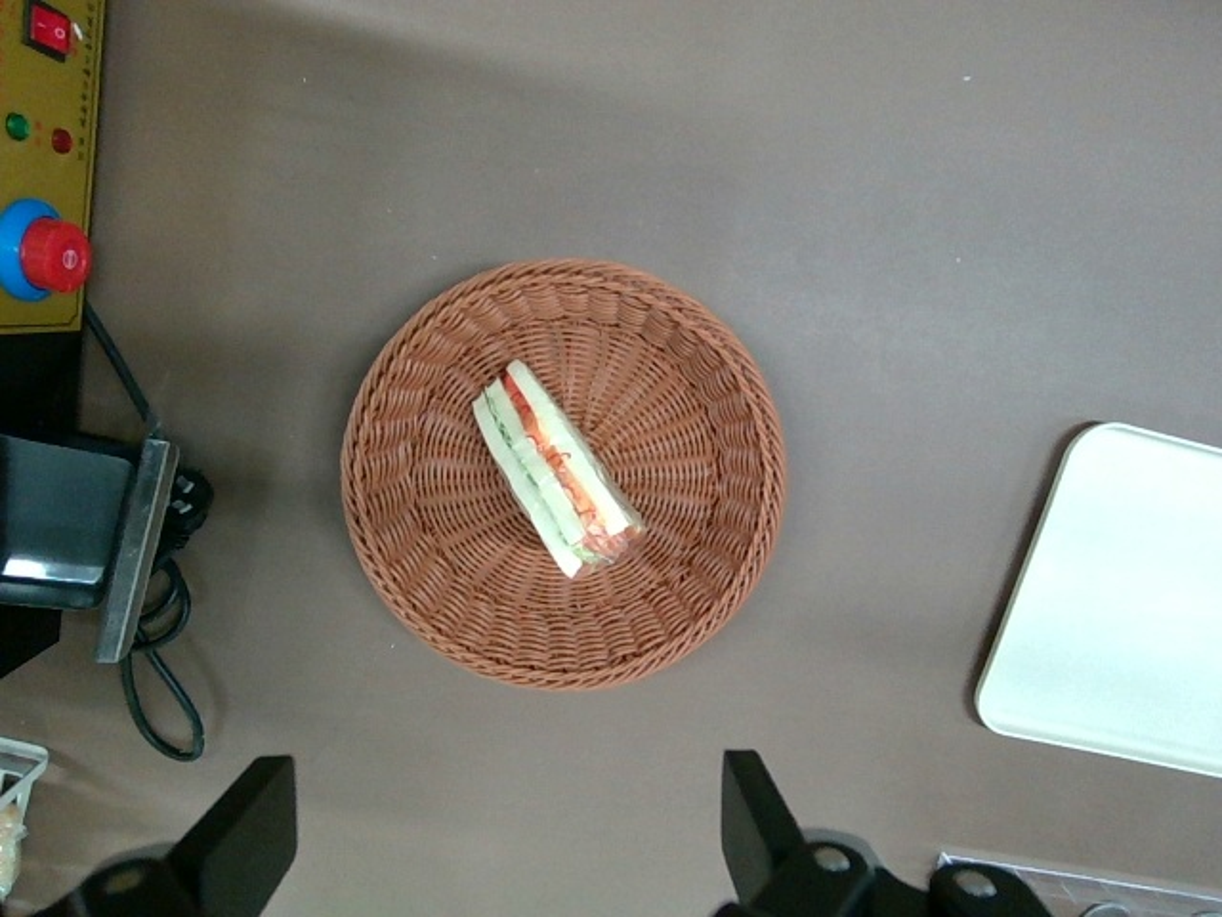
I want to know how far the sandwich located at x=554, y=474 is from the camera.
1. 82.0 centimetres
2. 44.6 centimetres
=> 2
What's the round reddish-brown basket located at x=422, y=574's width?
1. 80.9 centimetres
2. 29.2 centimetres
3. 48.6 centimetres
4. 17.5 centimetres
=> 2
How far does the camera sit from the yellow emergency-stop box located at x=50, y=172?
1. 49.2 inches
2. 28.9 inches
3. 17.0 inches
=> 3
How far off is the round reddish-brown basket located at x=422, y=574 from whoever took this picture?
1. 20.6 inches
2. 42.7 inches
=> 1
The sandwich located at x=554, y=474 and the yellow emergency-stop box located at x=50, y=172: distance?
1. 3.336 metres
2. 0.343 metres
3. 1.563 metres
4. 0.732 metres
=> 2
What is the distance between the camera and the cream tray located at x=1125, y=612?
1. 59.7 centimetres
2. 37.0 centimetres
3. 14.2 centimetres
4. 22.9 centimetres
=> 1
